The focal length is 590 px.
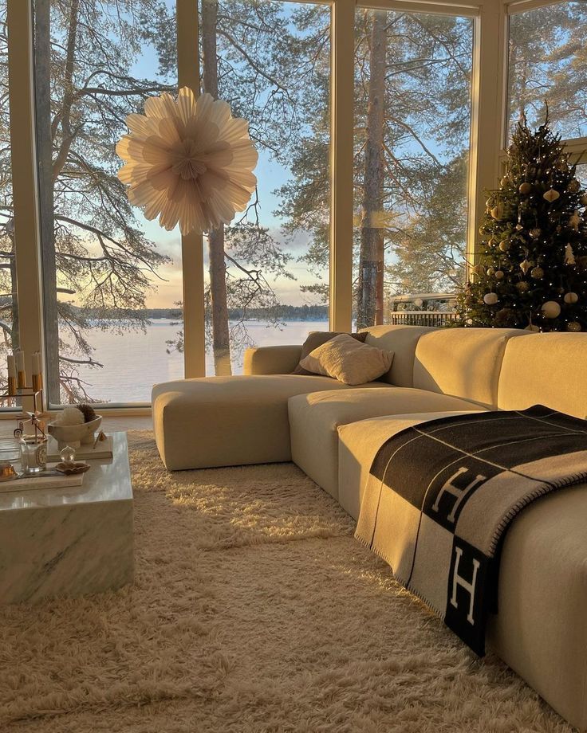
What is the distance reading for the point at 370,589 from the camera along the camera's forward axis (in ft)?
5.64

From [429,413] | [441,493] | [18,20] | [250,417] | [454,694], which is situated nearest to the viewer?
[454,694]

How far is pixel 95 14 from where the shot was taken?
4.74m

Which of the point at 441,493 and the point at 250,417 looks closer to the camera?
the point at 441,493

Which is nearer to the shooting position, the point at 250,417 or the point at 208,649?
the point at 208,649

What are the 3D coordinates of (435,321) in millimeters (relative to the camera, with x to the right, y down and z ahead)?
(1278, -407, 5289)

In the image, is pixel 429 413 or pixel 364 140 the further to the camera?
pixel 364 140

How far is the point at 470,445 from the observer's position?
1.73 meters

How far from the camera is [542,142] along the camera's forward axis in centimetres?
434

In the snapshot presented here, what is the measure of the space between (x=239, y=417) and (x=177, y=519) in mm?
805

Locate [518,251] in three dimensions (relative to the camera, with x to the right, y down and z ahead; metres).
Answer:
(1.69, -0.87, 4.40)

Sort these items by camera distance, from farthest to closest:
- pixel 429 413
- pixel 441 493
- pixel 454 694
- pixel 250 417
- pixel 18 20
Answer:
1. pixel 18 20
2. pixel 250 417
3. pixel 429 413
4. pixel 441 493
5. pixel 454 694

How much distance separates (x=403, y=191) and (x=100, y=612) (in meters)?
4.57

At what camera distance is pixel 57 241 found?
485 cm

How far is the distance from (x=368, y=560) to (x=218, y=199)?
6.83 ft

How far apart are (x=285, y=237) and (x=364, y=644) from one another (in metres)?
4.17

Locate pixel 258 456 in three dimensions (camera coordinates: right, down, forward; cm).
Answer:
(-18, 47, 304)

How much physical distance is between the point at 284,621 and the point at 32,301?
4.01 m

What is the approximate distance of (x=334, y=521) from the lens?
2236 mm

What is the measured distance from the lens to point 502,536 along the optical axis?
1.30 m

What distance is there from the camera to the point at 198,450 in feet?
9.67

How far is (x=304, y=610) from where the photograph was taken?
5.24 feet

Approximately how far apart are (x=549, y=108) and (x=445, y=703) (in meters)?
5.26
